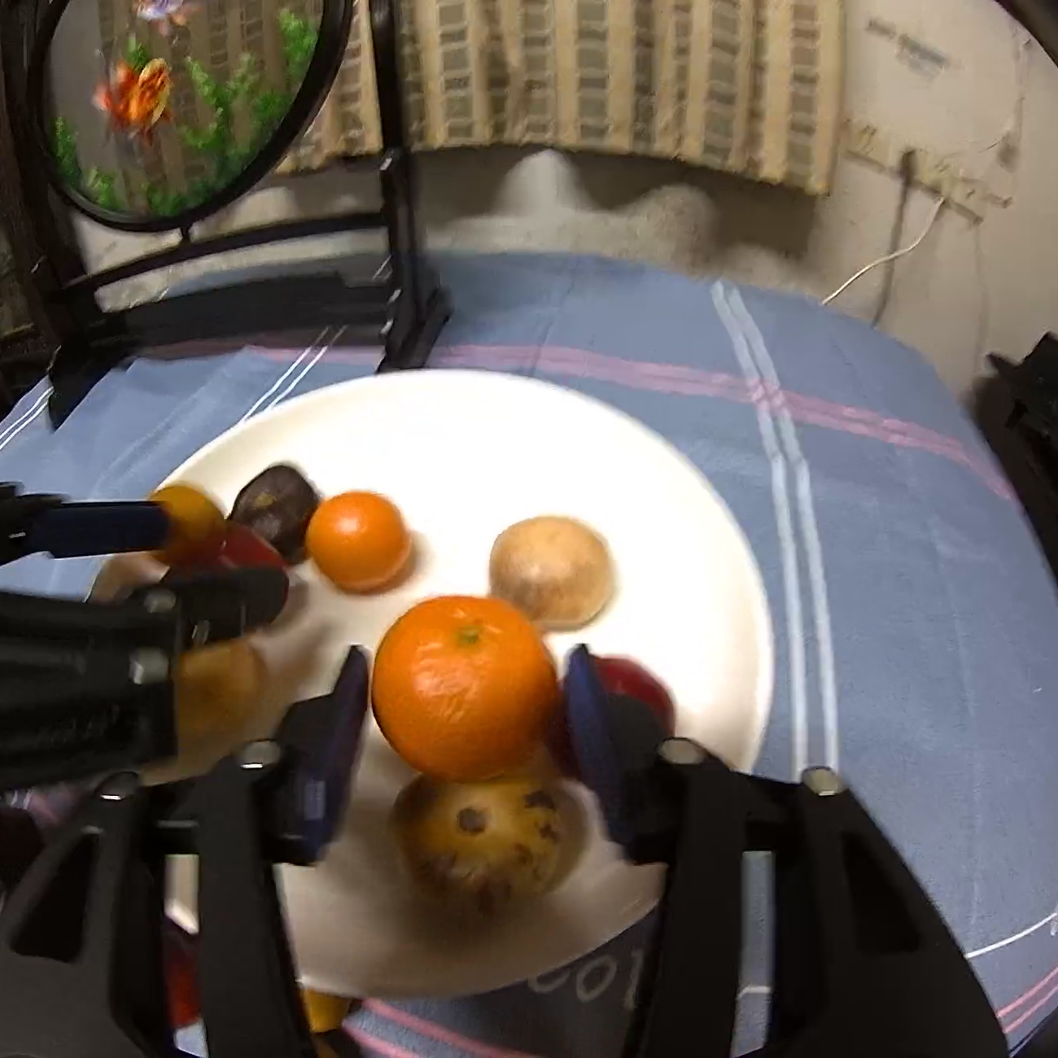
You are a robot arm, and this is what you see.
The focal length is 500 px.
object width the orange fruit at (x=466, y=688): 3.9 centimetres
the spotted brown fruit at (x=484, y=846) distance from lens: 10.0 centimetres
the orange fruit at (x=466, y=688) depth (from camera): 9.1 centimetres
